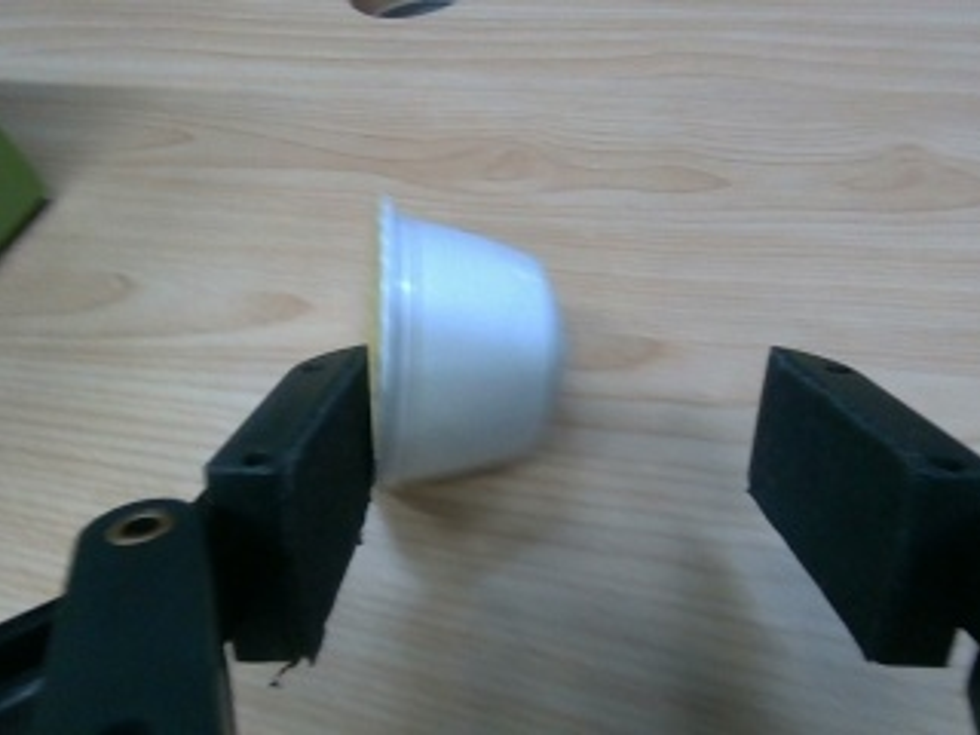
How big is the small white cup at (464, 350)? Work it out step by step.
Real size ≈ 4.5 cm
Endpoints: (454, 476), (475, 235)
Size in pixels = √((475 − 454)² + (476 − 235)²) = 242 px
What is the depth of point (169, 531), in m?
0.064
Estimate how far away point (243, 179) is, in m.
0.197
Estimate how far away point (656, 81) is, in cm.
20.7
